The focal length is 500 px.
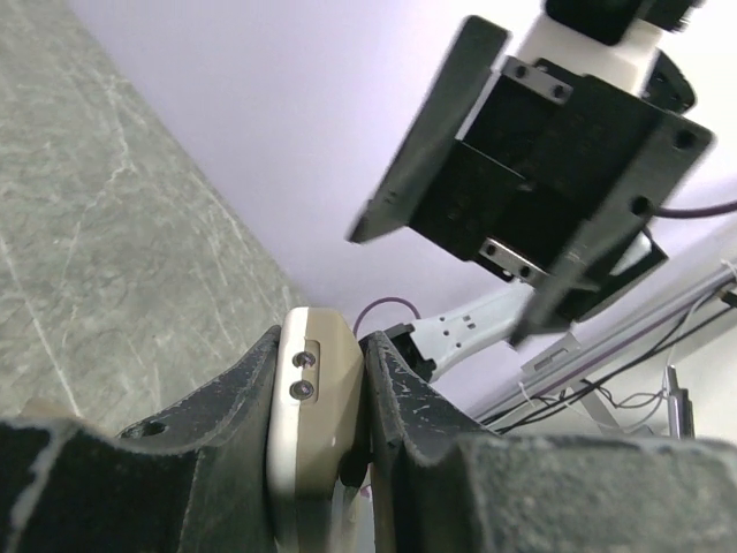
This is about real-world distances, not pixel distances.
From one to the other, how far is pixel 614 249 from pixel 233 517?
183 mm

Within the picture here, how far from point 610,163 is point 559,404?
688mm

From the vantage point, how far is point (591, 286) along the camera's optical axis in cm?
21.9

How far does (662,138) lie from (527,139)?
0.055 m

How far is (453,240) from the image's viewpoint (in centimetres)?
25.0

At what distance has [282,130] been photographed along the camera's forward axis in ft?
2.577

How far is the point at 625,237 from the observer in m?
0.201

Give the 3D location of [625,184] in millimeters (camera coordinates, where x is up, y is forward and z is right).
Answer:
(37, 202, 103)

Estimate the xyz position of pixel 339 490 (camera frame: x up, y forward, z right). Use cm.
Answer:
(-4.3, 10.0, -0.6)

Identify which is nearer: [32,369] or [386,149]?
[32,369]

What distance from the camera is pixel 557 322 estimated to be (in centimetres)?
21.7

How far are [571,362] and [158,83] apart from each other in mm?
806

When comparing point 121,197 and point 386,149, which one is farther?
point 386,149

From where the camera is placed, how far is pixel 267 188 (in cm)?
80.9

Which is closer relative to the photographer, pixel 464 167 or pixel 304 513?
pixel 304 513

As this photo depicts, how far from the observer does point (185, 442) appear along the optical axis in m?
0.068

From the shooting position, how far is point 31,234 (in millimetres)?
393

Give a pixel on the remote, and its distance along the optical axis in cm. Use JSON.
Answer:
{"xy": [309, 427], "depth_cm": 9.9}
